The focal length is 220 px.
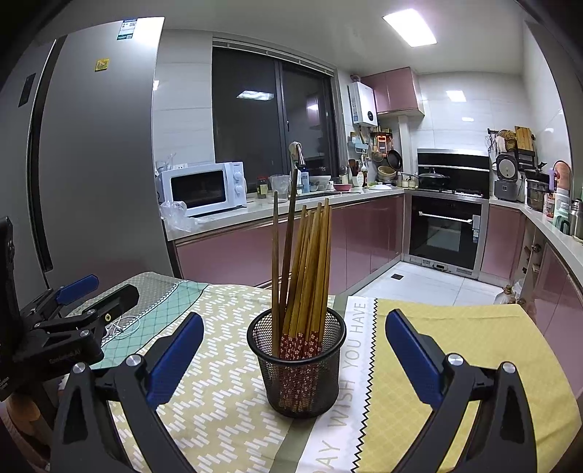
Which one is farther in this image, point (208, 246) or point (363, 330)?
point (208, 246)

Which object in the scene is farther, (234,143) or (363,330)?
(234,143)

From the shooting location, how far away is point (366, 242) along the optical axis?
1.703m

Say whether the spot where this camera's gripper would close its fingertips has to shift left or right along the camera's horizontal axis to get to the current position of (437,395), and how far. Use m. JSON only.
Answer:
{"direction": "right", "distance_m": 0.052}

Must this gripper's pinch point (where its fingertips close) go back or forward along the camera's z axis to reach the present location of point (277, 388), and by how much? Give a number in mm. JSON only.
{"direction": "forward", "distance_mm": 51}

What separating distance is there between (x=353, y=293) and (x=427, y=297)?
0.626 metres

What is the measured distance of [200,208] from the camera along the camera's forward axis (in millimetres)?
1030

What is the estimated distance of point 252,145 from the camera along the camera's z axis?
160.4cm

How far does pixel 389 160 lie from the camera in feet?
7.825

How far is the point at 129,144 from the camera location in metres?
0.528

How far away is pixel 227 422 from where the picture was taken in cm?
18.1

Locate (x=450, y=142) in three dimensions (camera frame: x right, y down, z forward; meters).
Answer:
(1.763, -1.243, 1.824)

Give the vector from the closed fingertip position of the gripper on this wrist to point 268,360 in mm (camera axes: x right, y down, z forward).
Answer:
(-20, 47, 30)

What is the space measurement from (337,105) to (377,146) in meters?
0.713

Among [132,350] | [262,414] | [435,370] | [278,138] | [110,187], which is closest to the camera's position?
[435,370]

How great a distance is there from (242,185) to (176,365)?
117.7cm

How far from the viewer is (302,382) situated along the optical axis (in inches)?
6.65

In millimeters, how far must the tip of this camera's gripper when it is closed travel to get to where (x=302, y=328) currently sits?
93

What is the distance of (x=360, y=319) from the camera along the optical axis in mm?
330

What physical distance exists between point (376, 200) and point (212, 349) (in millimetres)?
1710

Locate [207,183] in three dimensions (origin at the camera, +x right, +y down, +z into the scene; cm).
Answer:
(-42.7, -34.9, 102.9)

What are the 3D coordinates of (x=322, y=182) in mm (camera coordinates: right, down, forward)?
(266, -632, 1934)

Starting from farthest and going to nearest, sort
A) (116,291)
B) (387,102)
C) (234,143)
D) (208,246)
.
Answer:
(387,102), (234,143), (208,246), (116,291)

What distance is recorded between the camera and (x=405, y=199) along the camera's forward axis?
2044 millimetres

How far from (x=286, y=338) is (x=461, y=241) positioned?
2.179 m

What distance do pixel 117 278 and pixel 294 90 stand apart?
6.919 ft

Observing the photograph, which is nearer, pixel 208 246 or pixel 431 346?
pixel 431 346
